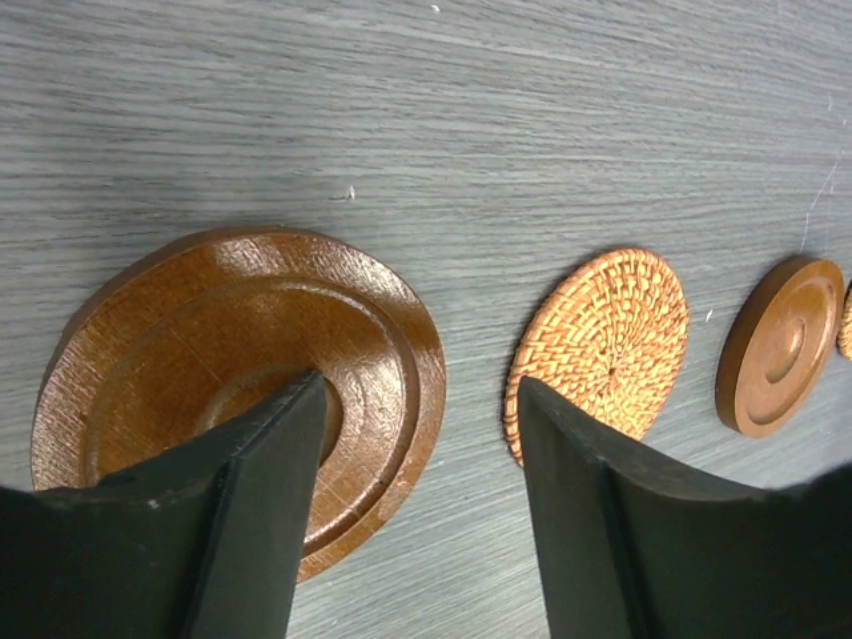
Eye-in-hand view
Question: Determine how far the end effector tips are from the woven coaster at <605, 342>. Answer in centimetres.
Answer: Approx. 9.8 cm.

